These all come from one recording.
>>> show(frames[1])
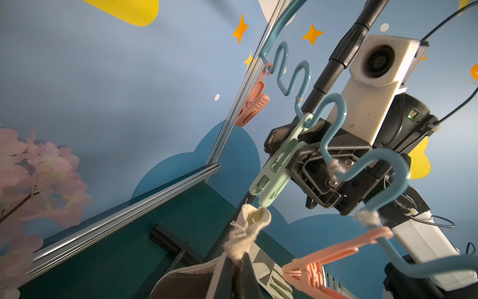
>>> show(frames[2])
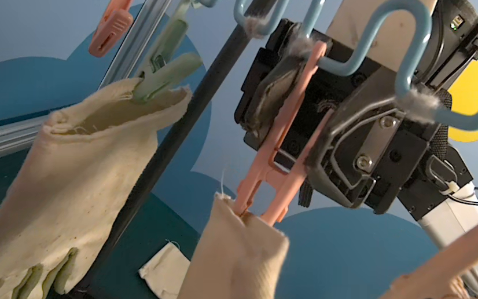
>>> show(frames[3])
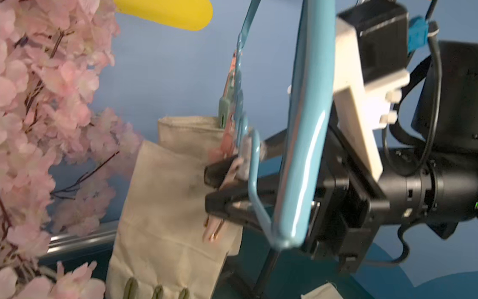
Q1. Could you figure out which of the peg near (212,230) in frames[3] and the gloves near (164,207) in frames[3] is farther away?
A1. The gloves

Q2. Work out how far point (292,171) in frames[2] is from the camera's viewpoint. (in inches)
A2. 6.3in

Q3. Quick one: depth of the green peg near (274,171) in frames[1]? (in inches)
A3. 5.4in

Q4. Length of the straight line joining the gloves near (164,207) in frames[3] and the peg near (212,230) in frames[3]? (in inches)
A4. 2.4in

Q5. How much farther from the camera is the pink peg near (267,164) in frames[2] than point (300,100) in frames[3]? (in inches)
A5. 2.9in

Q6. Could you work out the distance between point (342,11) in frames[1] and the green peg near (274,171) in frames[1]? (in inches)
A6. 27.0in

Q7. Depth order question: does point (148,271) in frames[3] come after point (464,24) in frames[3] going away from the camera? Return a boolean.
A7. False

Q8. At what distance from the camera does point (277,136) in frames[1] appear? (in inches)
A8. 5.4in

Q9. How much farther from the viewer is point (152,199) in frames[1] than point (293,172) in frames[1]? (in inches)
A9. 16.8in

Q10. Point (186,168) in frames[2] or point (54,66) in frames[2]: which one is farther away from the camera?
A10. Point (186,168) in frames[2]

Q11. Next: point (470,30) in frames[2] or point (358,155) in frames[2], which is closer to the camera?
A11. Point (358,155) in frames[2]

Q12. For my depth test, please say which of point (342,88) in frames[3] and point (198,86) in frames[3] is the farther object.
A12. Point (198,86) in frames[3]

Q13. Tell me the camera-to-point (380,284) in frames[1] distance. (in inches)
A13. 28.0in

